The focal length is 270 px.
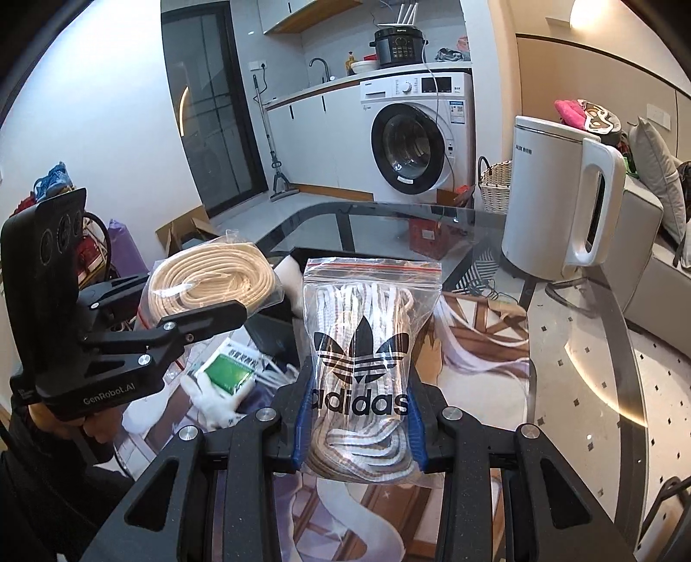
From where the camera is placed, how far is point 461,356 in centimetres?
25.4

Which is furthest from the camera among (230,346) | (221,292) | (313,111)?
(313,111)

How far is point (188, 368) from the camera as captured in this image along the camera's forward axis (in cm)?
29.0

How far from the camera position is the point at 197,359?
30.0 cm

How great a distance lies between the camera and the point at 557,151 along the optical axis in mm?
213

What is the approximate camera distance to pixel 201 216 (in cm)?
127.6

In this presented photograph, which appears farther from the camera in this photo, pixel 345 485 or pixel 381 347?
pixel 345 485

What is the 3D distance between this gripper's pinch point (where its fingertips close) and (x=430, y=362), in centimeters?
14.8

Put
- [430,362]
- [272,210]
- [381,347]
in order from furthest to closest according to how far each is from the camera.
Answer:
1. [272,210]
2. [430,362]
3. [381,347]

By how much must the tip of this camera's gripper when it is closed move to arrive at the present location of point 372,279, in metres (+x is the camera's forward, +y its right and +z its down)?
(0.006, 0.006, -0.047)

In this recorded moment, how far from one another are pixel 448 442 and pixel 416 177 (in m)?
1.293

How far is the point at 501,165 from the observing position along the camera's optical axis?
89.4cm

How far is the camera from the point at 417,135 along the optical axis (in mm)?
1184

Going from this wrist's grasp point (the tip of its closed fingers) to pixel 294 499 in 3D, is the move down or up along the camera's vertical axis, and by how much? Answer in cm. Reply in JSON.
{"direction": "down", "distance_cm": 12.8}

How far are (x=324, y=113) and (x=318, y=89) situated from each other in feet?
0.602

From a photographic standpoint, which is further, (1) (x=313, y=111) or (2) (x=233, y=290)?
(1) (x=313, y=111)

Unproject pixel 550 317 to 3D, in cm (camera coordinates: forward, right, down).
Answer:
(79.0, 70.6, 6.4)

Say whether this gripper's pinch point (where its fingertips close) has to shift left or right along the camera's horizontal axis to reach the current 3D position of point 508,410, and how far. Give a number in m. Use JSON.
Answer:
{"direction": "right", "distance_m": 0.136}

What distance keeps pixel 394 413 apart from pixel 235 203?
2433 millimetres

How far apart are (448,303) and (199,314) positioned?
273 millimetres

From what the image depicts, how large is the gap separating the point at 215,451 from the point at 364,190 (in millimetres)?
1806

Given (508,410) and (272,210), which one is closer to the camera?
(508,410)

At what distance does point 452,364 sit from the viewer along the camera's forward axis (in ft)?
0.820

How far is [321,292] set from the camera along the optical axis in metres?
0.137

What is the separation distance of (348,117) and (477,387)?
1.655 meters

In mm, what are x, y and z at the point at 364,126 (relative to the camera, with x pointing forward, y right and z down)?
(1322, 33, -1014)

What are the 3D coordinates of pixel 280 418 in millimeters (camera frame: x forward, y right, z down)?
(77, -25, 39)
